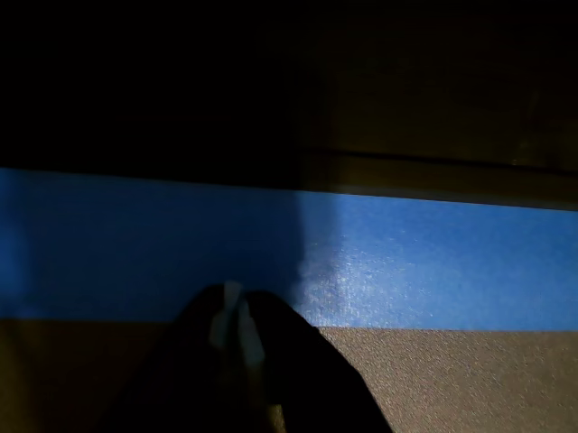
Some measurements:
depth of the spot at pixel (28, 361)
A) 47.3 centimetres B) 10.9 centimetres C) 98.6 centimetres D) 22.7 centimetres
B

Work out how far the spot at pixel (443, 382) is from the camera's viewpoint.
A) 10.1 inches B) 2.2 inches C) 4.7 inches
C

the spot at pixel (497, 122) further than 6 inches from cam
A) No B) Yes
A

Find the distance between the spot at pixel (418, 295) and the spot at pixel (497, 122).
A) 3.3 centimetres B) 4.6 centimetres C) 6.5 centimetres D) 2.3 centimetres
C

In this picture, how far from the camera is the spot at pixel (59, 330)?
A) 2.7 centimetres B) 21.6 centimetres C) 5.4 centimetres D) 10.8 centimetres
D

